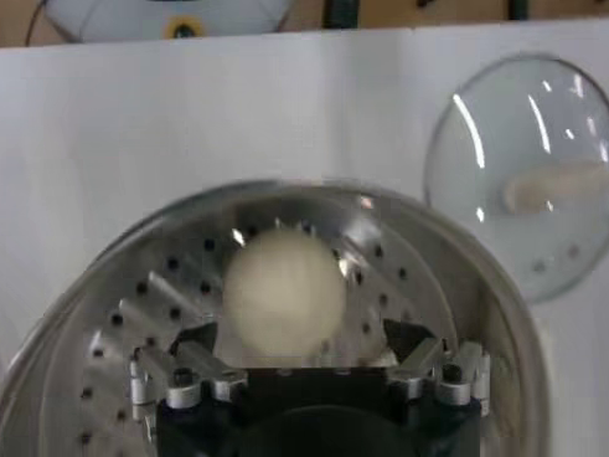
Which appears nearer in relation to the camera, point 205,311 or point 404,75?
point 205,311

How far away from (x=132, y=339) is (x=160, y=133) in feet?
0.673

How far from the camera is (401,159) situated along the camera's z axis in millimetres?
449

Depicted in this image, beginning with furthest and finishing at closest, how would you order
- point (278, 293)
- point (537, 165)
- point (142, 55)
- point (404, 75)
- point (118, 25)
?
1. point (118, 25)
2. point (537, 165)
3. point (404, 75)
4. point (142, 55)
5. point (278, 293)

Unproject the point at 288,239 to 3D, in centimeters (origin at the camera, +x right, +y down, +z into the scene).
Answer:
(-0.9, 0.6, 23.2)

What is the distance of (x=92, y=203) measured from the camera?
358 millimetres

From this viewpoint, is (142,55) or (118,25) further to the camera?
(118,25)

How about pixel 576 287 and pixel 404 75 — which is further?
pixel 576 287

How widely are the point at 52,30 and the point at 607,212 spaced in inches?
44.16

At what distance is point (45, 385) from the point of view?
0.213 meters

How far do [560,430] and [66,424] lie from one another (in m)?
0.593

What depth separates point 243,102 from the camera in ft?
1.294

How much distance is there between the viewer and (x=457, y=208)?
47.4 centimetres

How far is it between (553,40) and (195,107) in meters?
0.429

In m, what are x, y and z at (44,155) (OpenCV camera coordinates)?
(-0.226, -0.063, 0.343)

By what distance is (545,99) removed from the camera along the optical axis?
0.499 m

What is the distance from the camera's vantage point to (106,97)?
0.356 metres

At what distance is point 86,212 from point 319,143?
23.2 centimetres

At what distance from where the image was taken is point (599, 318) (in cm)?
55.2

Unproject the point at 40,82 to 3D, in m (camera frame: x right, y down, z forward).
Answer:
(-0.227, -0.125, 0.339)

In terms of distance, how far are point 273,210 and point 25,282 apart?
0.253 m

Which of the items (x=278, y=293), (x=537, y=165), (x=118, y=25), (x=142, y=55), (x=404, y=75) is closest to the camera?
(x=278, y=293)

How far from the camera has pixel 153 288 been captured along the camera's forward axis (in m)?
0.236
